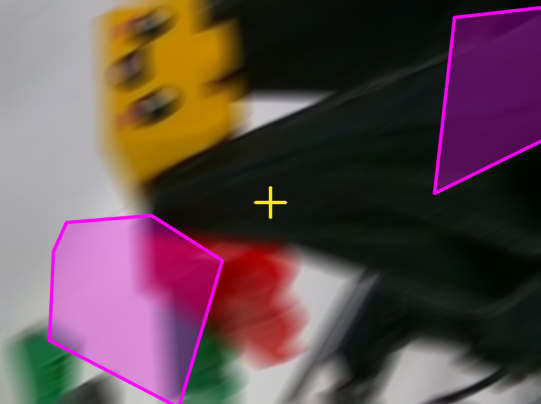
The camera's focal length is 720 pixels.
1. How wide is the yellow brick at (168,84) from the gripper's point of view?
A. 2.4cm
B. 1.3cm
A. 2.4cm
